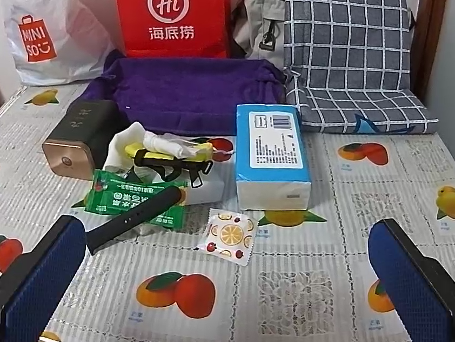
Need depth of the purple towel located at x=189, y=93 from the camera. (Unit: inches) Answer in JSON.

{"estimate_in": 25.2}

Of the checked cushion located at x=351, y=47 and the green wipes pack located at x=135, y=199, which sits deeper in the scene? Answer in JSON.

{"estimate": "checked cushion"}

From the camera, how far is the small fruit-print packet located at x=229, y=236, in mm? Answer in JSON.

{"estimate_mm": 374}

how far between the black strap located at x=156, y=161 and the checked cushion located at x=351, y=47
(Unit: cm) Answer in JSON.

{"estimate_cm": 43.6}

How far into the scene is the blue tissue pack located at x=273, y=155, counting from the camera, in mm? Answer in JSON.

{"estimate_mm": 409}

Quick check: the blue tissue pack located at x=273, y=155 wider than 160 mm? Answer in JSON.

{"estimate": false}

